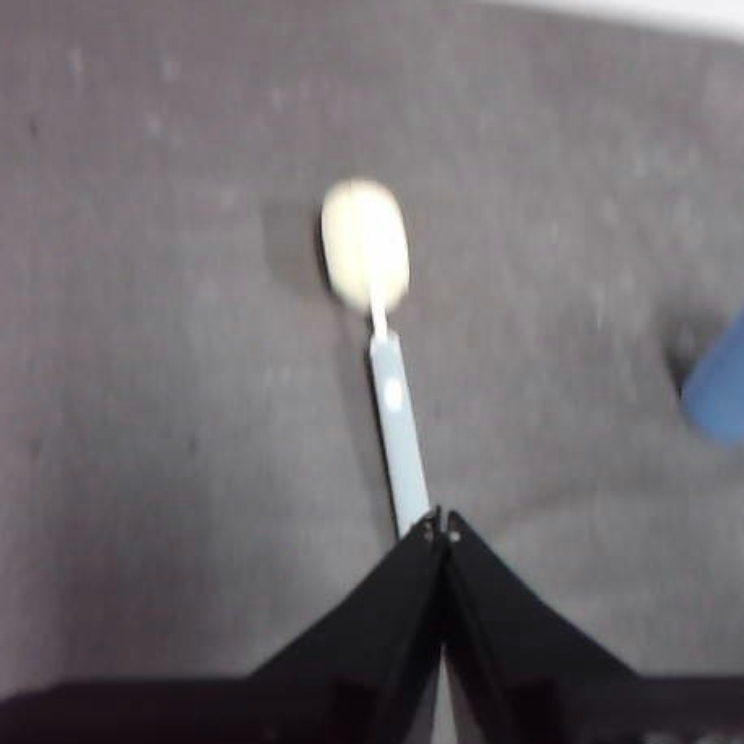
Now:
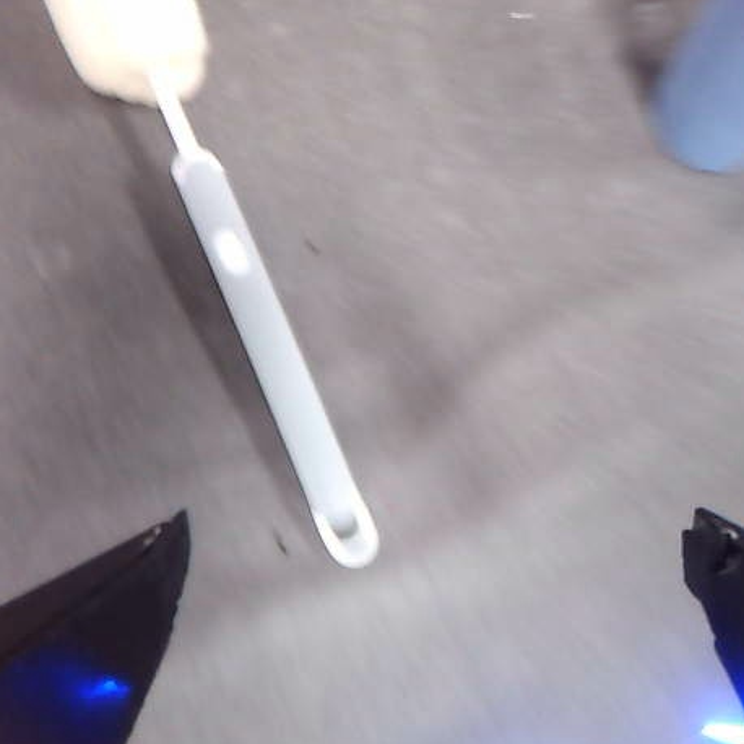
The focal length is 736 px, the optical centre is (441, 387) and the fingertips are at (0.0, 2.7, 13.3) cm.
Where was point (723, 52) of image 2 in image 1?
[732, 359]
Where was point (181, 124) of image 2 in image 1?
[381, 319]
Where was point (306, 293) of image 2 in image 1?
[431, 435]
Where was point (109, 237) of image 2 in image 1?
[315, 372]
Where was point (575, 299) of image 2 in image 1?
[610, 490]
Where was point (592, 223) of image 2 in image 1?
[629, 447]
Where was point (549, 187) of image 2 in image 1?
[604, 418]
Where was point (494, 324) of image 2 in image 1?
[550, 490]
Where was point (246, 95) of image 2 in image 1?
[418, 319]
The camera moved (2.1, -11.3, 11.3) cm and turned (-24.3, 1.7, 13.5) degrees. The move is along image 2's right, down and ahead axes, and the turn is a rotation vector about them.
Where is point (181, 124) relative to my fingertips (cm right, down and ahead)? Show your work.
In image 1: (381, 319)
Lens distortion: small
With the camera's turn undone = (381, 319) rotated by (24.3, -1.7, -13.5) degrees = (292, -6)
Shift in y = -6 − 124 = -130 px
Pixels from centre = -6 − 387 = -393 px
Depth = (focal length × move down − pixels from centre × move ahead) ÷ shift = (736 × (-11.3) − (-393) × 11.3) ÷ (-130) = (-8316.8 − (-4440.9)) ÷ (-130) = -3875.9 ÷ (-130) = 29.8 cm
Right of the camera = (x − centre x) × depth ÷ focal length = (181 − 441) × 29.8 ÷ 736 = -10.5 cm
Down from the camera = (y − centre y) × depth ÷ focal length = (124 − 387) × 29.8 ÷ 736 = -10.6 cm
From the fingertips = (right, down, depth) − fingertips = (-10.5, -10.6, 29.8) − (0.0, 2.7, 13.3) = (-10.5, -13.3, 16.5) cm
Between the fingers? no
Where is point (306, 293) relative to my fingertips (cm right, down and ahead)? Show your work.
In image 1: (431, 435)
Lens distortion: small
With the camera's turn undone = (431, 435) rotated by (24.3, -1.7, -13.5) degrees = (381, 118)
Shift in y = 118 − 293 = -175 px
Pixels from centre = 118 − 387 = -269 px
Depth = (focal length × move down − pixels from centre × move ahead) ÷ shift = (736 × (-11.3) − (-269) × 11.3) ÷ (-175) = (-8316.8 − (-3039.7)) ÷ (-175) = -5277.1 ÷ (-175) = 30.2 cm
Right of the camera = (x − centre x) × depth ÷ focal length = (306 − 441) × 30.2 ÷ 736 = -5.5 cm
Down from the camera = (y − centre y) × depth ÷ focal length = (293 − 387) × 30.2 ÷ 736 = -3.9 cm
From the fingertips = (right, down, depth) − fingertips = (-5.5, -3.9, 30.2) − (0.0, 2.7, 13.3) = (-5.5, -6.6, 16.9) cm
Between the fingers? no
